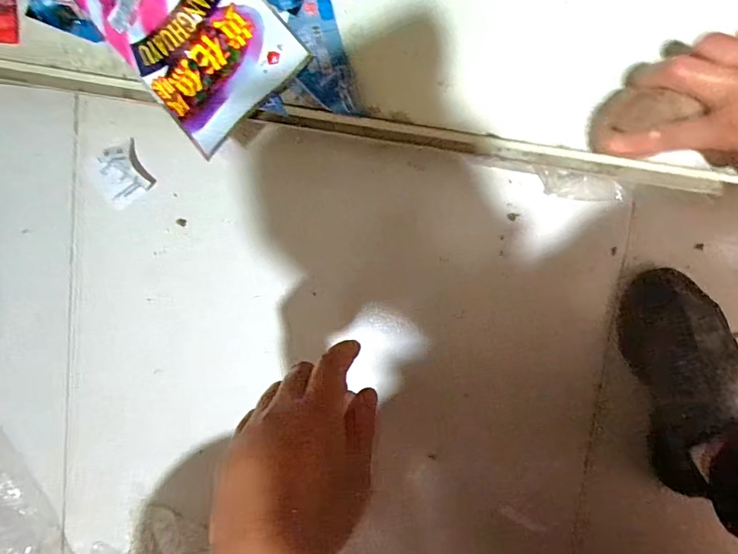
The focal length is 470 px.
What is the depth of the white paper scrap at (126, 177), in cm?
49.9
